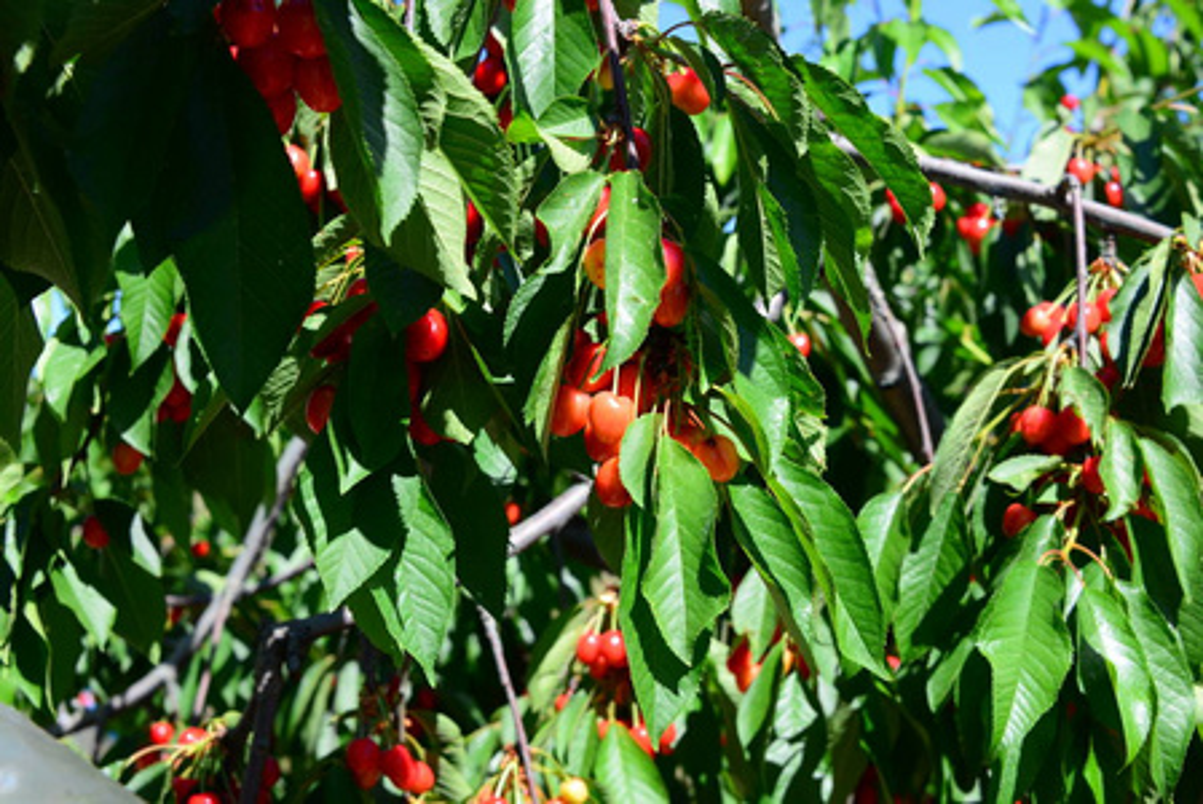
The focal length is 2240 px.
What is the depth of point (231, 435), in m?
0.95
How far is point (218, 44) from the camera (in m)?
0.57
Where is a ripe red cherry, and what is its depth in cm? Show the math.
Position in the image: (673, 288)
Edges: (671, 325), (673, 242)
Apparent size = sqrt((673 - 671)**2 + (325 - 242)**2) = 83 px
Actual size ~ 2.3 cm
Depth = focal length * actual size / apparent size = 2240 * 2.3 / 83 = 62.1 cm
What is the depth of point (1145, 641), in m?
0.80
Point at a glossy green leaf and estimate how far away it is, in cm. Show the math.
Position in the image: (1024, 639)
Edges: (1011, 746), (1040, 518)
Apparent size = sqrt((1040 - 1011)**2 + (746 - 518)**2) = 230 px
Actual size ~ 8.0 cm
Depth = focal length * actual size / apparent size = 2240 * 8.0 / 230 = 77.9 cm
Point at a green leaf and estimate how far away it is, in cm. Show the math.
Position in the image: (234, 229)
Edges: (210, 54), (245, 408)
Apparent size = sqrt((245 - 210)**2 + (408 - 54)**2) = 356 px
Actual size ~ 8.9 cm
Depth = focal length * actual size / apparent size = 2240 * 8.9 / 356 = 56.0 cm
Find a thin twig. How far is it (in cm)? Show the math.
Position in the image: (1078, 261)
Edges: (1073, 175), (1083, 365)
Apparent size = sqrt((1083 - 1073)**2 + (365 - 175)**2) = 190 px
Actual size ~ 8.5 cm
Depth = focal length * actual size / apparent size = 2240 * 8.5 / 190 = 100.2 cm
